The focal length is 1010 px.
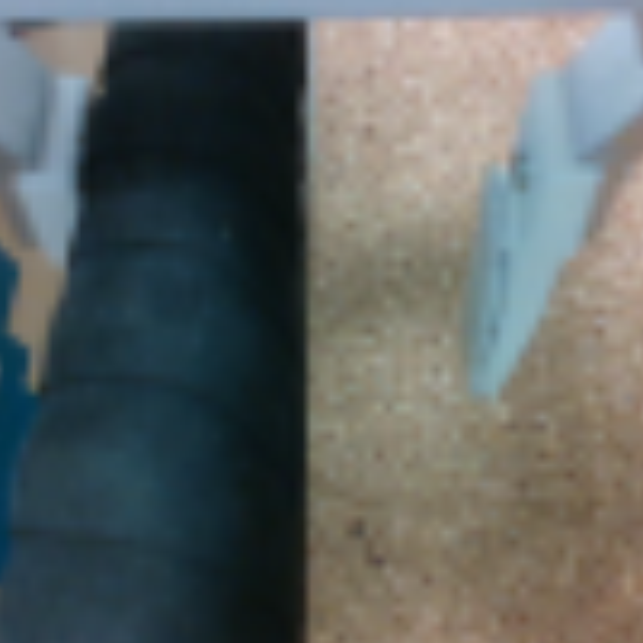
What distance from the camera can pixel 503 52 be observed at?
0.341 metres

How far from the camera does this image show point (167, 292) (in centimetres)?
11.7

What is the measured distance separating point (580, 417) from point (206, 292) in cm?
16.1

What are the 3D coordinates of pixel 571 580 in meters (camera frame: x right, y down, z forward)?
(0.058, 0.061, 0.233)

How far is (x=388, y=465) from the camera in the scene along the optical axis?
270 millimetres

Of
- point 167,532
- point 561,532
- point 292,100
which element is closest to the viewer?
point 167,532

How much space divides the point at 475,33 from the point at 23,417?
0.222 m

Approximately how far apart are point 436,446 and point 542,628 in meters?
0.057

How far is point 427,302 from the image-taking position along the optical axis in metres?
0.296

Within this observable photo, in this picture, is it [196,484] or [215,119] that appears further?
[215,119]

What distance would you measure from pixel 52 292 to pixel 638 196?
16.4 centimetres

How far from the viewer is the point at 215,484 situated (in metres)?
0.104

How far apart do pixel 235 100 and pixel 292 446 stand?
4.9cm

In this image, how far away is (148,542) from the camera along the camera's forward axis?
9.8 cm

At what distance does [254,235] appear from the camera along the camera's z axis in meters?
0.128

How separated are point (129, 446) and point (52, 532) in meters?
0.011

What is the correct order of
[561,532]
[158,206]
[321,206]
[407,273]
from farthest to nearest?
[321,206] > [407,273] > [561,532] > [158,206]

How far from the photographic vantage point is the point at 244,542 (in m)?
0.103

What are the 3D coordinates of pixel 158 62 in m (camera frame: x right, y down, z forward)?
(-0.022, -0.035, 0.140)

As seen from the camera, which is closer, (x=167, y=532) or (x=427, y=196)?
(x=167, y=532)

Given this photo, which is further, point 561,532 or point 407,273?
point 407,273

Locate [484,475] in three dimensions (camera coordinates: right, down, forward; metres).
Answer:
(0.042, 0.040, 0.257)

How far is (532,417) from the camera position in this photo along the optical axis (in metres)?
0.261
